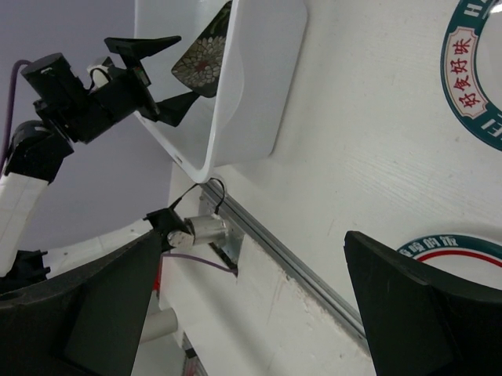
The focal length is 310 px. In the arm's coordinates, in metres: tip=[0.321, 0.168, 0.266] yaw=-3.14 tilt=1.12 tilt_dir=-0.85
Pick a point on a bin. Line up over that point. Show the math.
Bin: at (251, 86)
Spot straight below the gripper: (468, 196)
Gap right in the image ≈ -0.240 m
Gap up in the image ≈ 0.141 m
Image right, in the arm's axes = (cos(yaw), sin(yaw)) = (cos(-3.14), sin(-3.14)) = (-1.000, -0.002)
Image up, in the arm's axes = (-sin(yaw), cos(yaw)) = (0.002, -1.000)
Move = gap right * image right + gap up * image up = -0.240 * (-1.000, -0.002) + 0.141 * (0.002, -1.000) = (0.240, -0.141) m
Target = tip + move = (0.321, 0.168) + (0.240, -0.141) = (0.561, 0.027) m
Length of the move = sqrt(0.240^2 + (-0.141)^2) = 0.278 m
Lined up already (within 0.02 m)? 0.278 >= 0.02, so no
